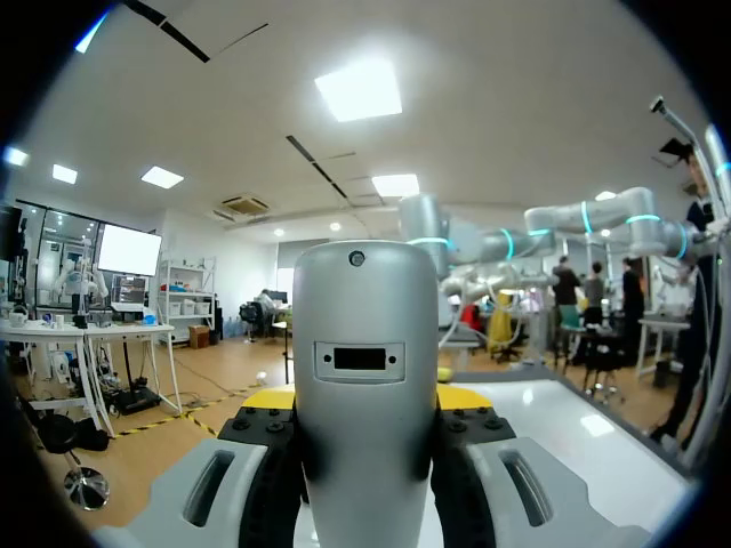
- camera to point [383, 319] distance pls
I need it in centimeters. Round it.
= 7
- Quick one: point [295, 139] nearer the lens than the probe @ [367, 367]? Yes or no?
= No.
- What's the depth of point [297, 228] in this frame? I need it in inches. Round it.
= 191
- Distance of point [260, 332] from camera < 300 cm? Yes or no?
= No.
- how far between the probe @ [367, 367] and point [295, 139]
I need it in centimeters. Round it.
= 270
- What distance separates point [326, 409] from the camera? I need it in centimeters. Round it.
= 7
